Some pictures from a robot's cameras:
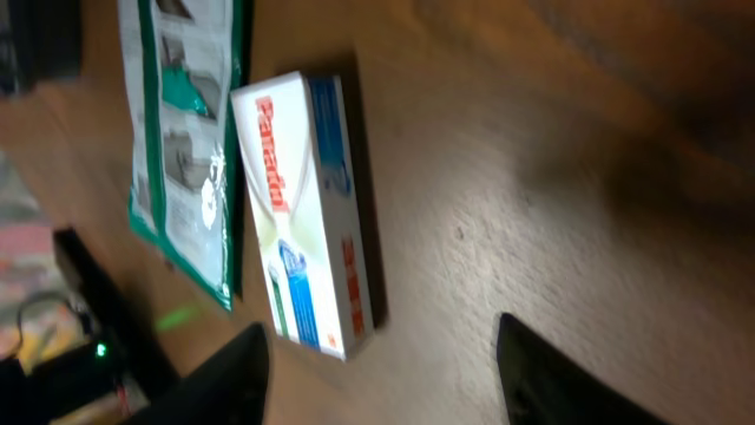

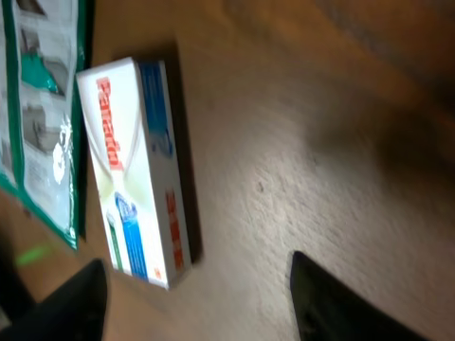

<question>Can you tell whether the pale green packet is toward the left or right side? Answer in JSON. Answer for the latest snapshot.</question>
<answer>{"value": "left"}</answer>
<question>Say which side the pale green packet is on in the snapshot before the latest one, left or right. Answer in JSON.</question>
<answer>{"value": "left"}</answer>
